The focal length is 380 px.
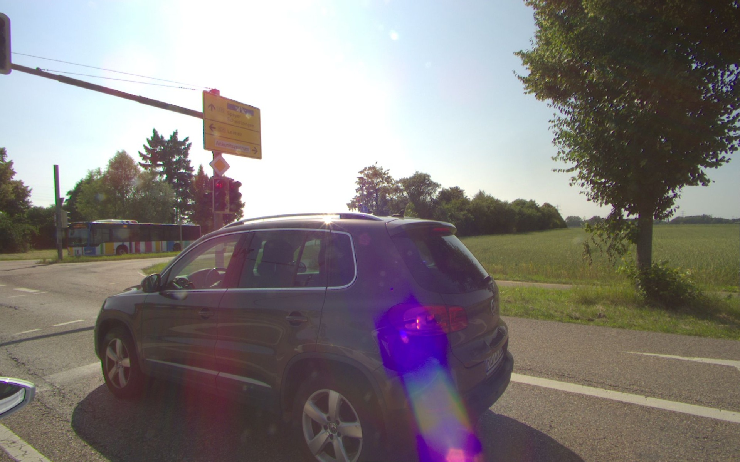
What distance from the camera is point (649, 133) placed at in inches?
286

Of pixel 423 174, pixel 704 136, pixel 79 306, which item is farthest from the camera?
pixel 423 174

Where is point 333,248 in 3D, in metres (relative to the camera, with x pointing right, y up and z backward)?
(-0.25, -0.07, -2.55)

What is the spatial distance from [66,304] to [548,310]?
10911mm

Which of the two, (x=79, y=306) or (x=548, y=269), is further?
(x=548, y=269)

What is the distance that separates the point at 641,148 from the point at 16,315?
41.4 feet

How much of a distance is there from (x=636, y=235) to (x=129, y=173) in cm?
4937

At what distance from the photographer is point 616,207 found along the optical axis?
8.43m

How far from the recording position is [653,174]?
24.5ft

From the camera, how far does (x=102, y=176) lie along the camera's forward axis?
44.2 meters

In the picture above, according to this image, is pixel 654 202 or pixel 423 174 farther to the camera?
pixel 423 174

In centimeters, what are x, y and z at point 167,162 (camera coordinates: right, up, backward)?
(-3364, 1215, -6287)

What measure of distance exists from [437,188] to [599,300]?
43.1 metres

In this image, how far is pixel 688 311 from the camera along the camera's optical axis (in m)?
7.33

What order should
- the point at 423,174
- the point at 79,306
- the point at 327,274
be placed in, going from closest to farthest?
the point at 327,274
the point at 79,306
the point at 423,174

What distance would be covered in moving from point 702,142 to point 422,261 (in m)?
8.05

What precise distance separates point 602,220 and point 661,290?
1.80 m

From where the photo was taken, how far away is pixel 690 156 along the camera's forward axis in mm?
7604

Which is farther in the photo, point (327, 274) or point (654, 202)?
point (654, 202)

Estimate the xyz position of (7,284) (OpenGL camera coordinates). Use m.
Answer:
(-12.22, -1.51, -12.73)

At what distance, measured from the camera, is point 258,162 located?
15.3 m

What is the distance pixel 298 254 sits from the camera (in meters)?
2.70

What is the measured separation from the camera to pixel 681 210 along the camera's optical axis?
7688mm
